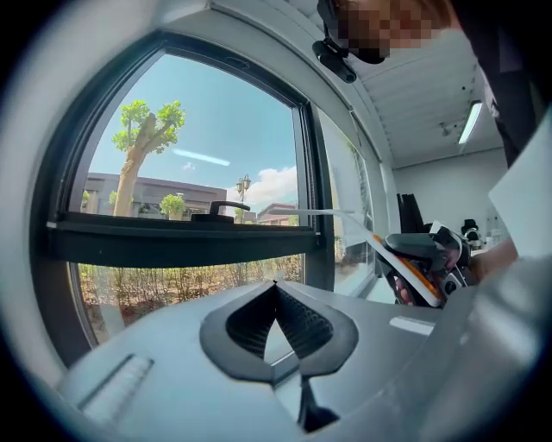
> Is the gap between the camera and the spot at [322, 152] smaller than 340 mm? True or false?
False
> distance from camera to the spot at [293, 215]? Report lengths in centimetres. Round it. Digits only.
55
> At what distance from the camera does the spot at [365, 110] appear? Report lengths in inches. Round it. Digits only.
46
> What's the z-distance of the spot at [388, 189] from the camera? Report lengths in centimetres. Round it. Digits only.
206
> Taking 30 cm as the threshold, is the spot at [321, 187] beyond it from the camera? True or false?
True
